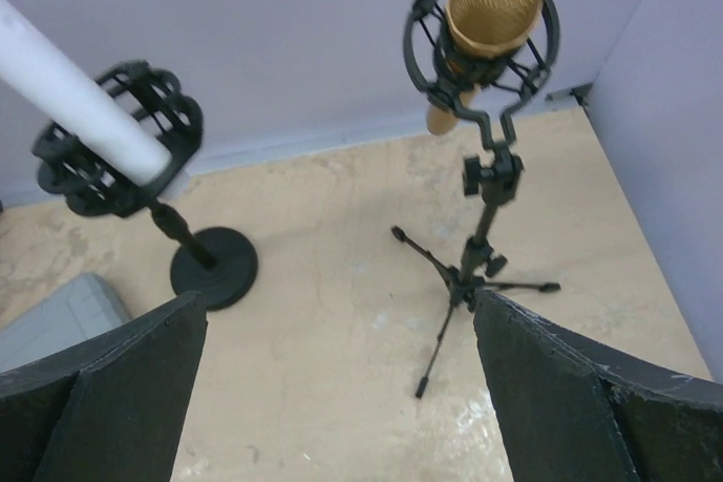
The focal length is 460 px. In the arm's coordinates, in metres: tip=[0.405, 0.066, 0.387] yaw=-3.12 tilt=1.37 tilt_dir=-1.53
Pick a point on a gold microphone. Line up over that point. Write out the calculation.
Gold microphone: at (491, 13)
Going straight down, the gripper lands at: (381, 460)
Gap right in the image ≈ 0.077 m
Gap up in the image ≈ 0.157 m
Image right, in the arm's axes = (cos(yaw), sin(yaw)) = (cos(-3.12), sin(-3.12)) = (-1.000, -0.022)
Image up, in the arm's axes = (-sin(yaw), cos(yaw)) = (0.022, -1.000)
Move = gap right × image right + gap up × image up = 0.077 × (-1.000, -0.022) + 0.157 × (0.022, -1.000) = (-0.074, -0.159) m
Goal = tip + move = (0.405, 0.066) + (-0.074, -0.159) = (0.331, -0.093) m
Distance to move = √((-0.074)² + (-0.159)²) = 0.175 m
Lined up before moving (within 0.02 m)? 0.175 ≥ 0.02, so no
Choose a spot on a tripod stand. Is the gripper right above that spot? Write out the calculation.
Tripod stand: at (497, 176)
Going straight down, the gripper lands at: (381, 460)
Gap right in the image ≈ 0.088 m
Gap up in the image ≈ 0.122 m
Image right, in the arm's axes = (cos(yaw), sin(yaw)) = (cos(-3.12), sin(-3.12)) = (-1.000, -0.022)
Image up, in the arm's axes = (-sin(yaw), cos(yaw)) = (0.022, -1.000)
Move = gap right × image right + gap up × image up = 0.088 × (-1.000, -0.022) + 0.122 × (0.022, -1.000) = (-0.085, -0.124) m
Goal = tip + move = (0.405, 0.066) + (-0.085, -0.124) = (0.320, -0.058) m
Distance to move = √((-0.085)² + (-0.124)²) = 0.150 m
Lined up (within 0.02 m)? 0.150 ≥ 0.02, so no
